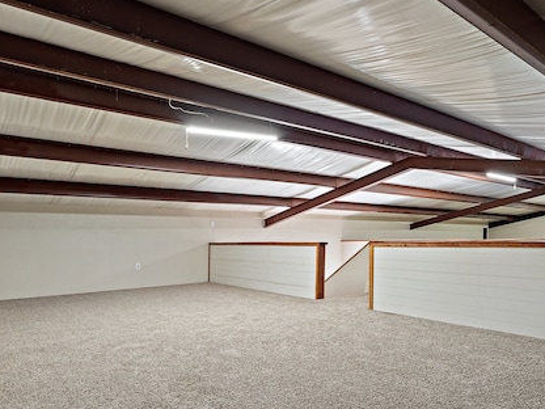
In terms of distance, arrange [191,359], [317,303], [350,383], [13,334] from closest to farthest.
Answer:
1. [350,383]
2. [191,359]
3. [13,334]
4. [317,303]

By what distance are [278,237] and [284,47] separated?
22.6 ft

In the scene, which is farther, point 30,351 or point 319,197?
point 319,197

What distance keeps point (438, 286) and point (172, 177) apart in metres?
4.01

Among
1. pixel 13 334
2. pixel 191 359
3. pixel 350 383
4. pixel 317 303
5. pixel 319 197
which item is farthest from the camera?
pixel 319 197

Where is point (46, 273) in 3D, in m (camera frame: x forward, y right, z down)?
(6.87, -3.60, 1.12)

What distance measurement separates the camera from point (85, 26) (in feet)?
7.10

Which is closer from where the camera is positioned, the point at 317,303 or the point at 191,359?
the point at 191,359

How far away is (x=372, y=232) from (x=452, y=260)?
6.96m

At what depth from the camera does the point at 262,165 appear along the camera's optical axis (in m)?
5.92

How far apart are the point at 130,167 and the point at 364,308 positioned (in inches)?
132

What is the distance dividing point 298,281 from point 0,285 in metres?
4.48

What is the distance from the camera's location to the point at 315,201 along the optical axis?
25.0 feet

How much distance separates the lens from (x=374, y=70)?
289 cm

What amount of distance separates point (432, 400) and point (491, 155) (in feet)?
13.6

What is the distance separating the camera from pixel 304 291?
6.06 m

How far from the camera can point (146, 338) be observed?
3814 mm

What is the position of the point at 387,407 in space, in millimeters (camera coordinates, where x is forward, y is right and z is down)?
(2175, 632, 1115)

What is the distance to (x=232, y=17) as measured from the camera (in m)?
2.33

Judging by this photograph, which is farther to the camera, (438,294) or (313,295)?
(313,295)

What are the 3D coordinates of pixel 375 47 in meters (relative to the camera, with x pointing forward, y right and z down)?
(2.50, 0.62, -0.93)

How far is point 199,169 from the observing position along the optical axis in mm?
5504

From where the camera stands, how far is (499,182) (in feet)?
25.1
